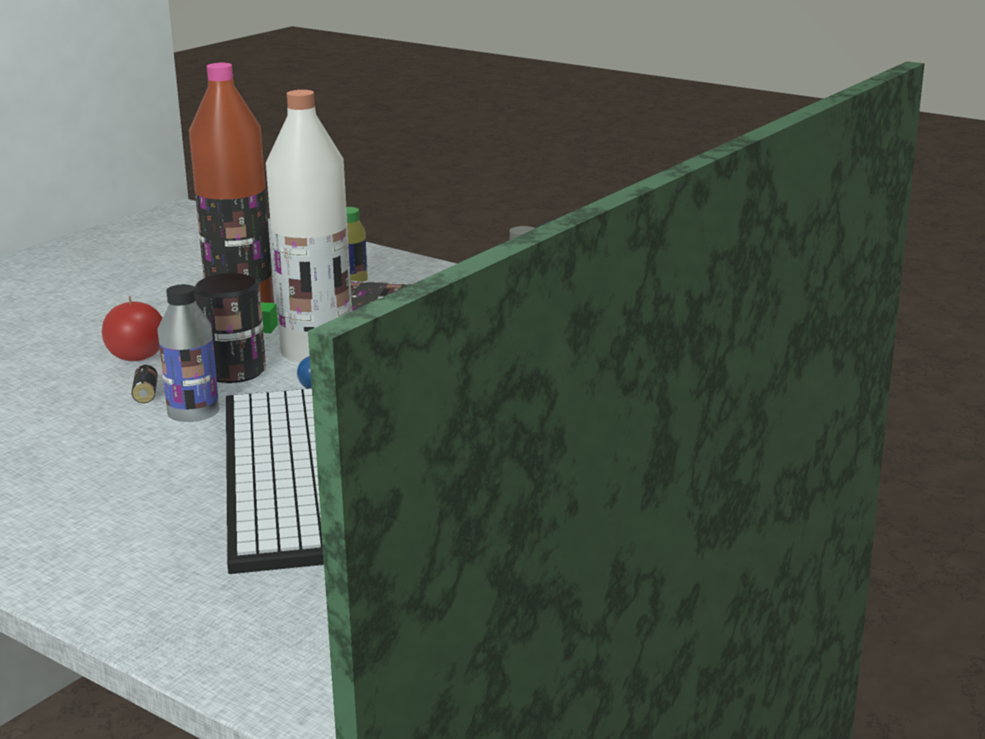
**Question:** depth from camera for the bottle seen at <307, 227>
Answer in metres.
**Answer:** 1.63

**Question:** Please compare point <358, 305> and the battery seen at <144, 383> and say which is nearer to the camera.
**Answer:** battery seen at <144, 383>

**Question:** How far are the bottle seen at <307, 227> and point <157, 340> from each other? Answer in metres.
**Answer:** 0.23

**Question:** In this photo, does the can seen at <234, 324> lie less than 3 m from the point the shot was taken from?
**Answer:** yes

